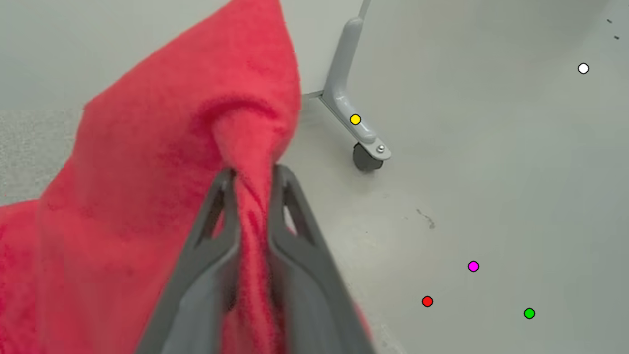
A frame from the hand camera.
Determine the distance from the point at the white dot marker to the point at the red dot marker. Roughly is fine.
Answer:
About 111 centimeters.
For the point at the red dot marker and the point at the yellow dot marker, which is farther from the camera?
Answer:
The point at the yellow dot marker.
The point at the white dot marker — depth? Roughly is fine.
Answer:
About 150 centimeters.
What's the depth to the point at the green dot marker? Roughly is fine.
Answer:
About 82 centimeters.
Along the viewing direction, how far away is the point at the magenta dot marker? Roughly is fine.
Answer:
About 85 centimeters.
